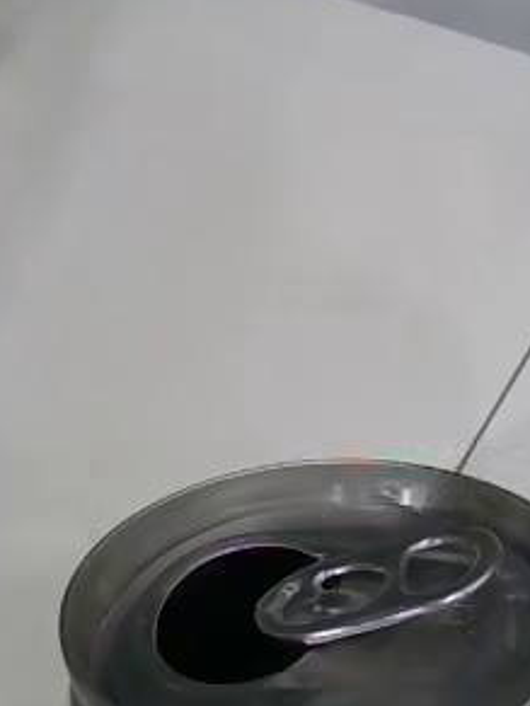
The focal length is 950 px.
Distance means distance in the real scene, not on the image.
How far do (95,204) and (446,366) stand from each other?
0.284 m

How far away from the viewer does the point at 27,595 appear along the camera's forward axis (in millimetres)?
548

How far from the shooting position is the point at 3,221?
0.709m

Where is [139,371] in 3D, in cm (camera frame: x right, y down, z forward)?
(-7.9, 1.3, 61.6)

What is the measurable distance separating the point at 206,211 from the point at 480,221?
188mm

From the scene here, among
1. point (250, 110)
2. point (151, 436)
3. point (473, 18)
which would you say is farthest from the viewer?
point (473, 18)

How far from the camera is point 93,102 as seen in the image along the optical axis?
75.8 centimetres

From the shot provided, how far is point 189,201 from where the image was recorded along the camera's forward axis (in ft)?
2.248

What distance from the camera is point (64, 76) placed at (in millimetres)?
780

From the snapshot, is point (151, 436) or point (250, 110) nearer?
point (151, 436)

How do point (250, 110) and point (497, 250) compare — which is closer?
point (497, 250)

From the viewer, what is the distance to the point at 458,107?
0.688m

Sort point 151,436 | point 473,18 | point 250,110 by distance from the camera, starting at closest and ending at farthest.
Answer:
1. point 151,436
2. point 250,110
3. point 473,18

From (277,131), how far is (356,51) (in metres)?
0.096

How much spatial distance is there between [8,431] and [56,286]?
111 millimetres

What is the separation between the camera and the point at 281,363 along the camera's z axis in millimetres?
598

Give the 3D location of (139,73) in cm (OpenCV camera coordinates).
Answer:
(-9.5, -21.3, 76.6)

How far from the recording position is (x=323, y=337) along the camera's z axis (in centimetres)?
60.4

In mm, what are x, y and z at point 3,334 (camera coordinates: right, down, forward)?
(-172, -10, 653)

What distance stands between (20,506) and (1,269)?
18.4 centimetres

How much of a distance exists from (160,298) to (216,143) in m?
0.137

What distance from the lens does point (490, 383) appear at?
1.850 ft
